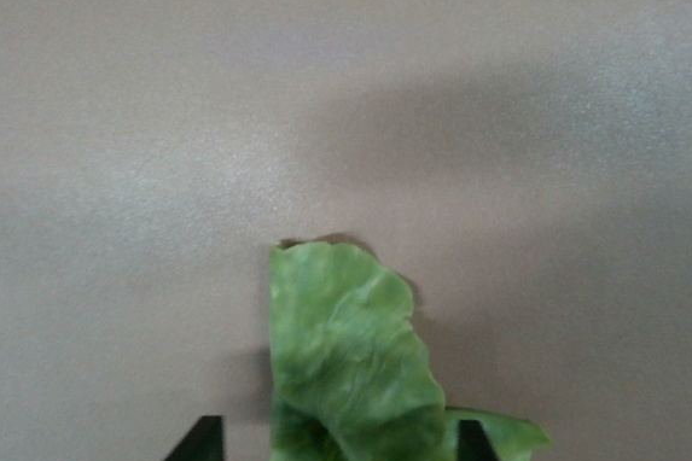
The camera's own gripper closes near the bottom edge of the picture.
> From the wrist camera view, how far is the lettuce at pixel (348, 398) from the fingertips?
1.9 cm
